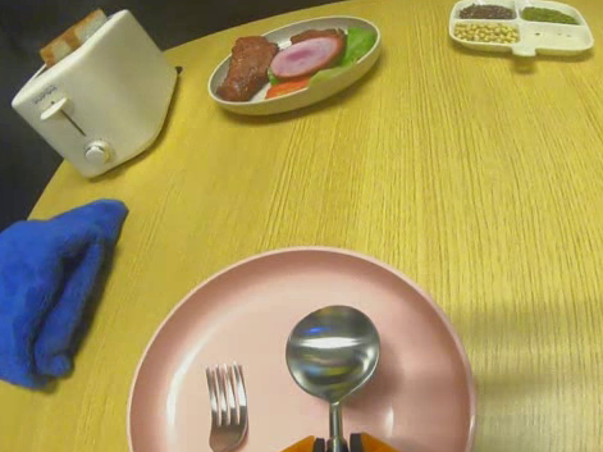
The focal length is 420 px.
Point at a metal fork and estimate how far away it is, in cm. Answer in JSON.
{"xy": [223, 415], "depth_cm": 21.0}
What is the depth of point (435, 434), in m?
0.17
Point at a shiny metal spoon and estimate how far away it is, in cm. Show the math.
Pixel: (332, 354)
Edge pixels: (308, 395), (380, 360)
Size in the image = sqrt((380 - 308)^2 + (395 - 360)^2) = 80 px
Actual size ≈ 3.2 cm
Depth = focal length * actual size / size in the image = 420 * 3.2 / 80 = 16.8 cm
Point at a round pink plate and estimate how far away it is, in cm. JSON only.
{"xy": [407, 402], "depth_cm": 18.9}
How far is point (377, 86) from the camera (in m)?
0.35
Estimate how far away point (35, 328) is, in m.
0.24
